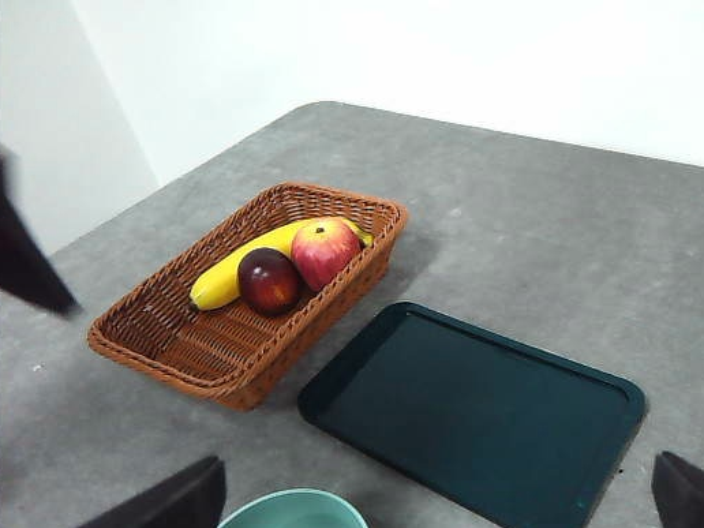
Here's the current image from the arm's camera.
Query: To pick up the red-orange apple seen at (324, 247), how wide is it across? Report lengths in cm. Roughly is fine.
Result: Somewhere near 7 centimetres.
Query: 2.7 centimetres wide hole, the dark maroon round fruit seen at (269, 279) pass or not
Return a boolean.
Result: False
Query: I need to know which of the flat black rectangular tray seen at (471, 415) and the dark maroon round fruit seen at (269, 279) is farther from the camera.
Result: The farther one is the dark maroon round fruit.
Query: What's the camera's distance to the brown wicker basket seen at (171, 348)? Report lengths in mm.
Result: 605 millimetres.
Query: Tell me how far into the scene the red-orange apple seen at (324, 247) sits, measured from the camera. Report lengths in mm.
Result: 595 millimetres.
